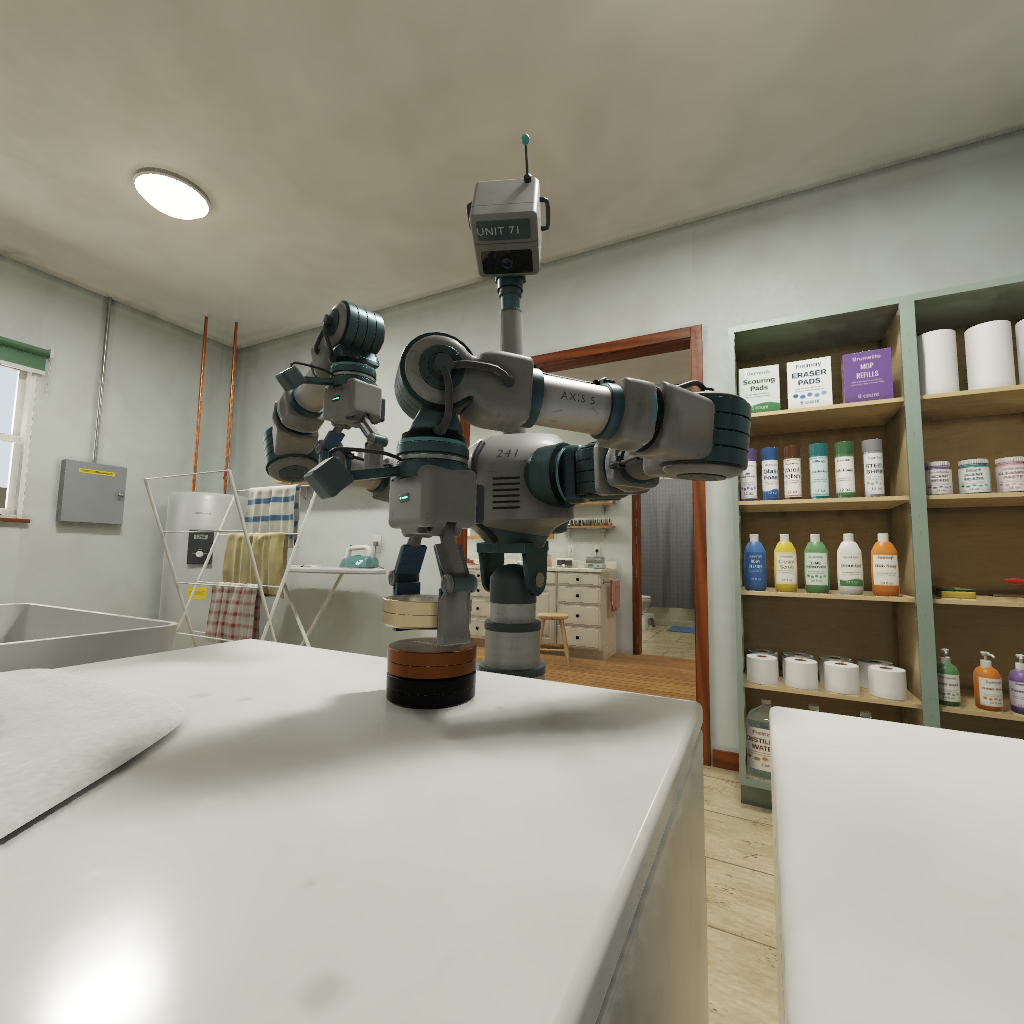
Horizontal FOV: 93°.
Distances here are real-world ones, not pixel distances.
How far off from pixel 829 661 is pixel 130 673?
2.184m

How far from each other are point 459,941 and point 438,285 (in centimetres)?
349.2

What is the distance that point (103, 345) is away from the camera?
3.379m

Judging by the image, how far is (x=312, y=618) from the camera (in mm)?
3568

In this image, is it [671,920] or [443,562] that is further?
[443,562]

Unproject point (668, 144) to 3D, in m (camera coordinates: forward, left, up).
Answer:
(2.086, -0.671, 1.577)

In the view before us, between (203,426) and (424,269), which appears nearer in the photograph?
(424,269)

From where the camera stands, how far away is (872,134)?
202.1 cm

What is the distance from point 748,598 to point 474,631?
132.06 inches

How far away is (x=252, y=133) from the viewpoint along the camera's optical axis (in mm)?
2064

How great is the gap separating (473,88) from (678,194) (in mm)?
1093

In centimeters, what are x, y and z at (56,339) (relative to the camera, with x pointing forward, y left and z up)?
(316.6, 296.6, 112.3)

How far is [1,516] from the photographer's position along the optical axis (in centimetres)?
291.3

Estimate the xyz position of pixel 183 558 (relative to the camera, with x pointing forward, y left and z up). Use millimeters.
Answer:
(3389, 2290, -324)

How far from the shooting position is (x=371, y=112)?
1.957 meters

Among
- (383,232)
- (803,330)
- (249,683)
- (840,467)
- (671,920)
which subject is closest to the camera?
(671,920)

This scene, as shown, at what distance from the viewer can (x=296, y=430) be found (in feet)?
2.659

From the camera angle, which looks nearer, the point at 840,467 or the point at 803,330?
the point at 840,467

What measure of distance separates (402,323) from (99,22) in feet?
6.282

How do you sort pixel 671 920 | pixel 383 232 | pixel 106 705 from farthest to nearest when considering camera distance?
pixel 383 232
pixel 106 705
pixel 671 920

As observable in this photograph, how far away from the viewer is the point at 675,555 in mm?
7092

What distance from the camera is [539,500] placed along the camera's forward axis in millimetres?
941

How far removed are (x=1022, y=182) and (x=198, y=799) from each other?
3.179 metres
